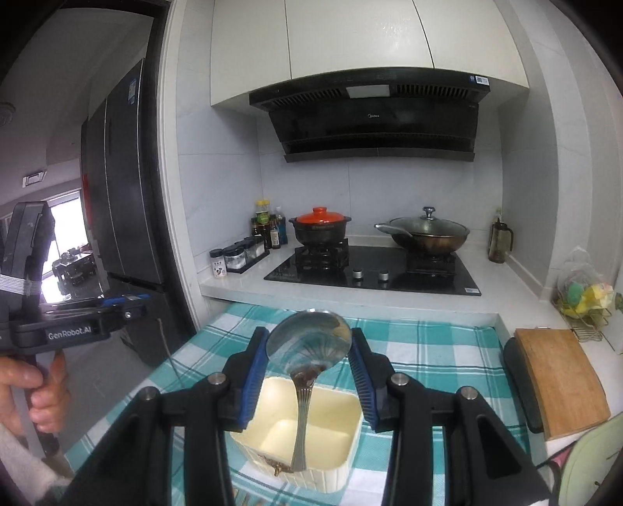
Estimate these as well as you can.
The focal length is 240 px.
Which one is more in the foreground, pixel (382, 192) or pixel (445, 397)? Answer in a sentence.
Pixel (445, 397) sits closer.
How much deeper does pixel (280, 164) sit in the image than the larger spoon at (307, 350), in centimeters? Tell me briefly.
104.4cm behind.
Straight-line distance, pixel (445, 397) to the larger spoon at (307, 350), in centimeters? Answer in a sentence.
I get 6.6cm.
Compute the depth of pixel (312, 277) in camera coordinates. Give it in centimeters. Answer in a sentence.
I'd say 81.9cm.
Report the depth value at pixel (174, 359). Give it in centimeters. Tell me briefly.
53.6cm.
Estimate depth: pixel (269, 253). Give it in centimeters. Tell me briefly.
Roughly 112.5cm from the viewpoint.
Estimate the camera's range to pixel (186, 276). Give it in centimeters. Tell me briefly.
Around 78.9cm.
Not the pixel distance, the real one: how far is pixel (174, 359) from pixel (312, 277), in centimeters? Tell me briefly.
Just about 51.3cm.
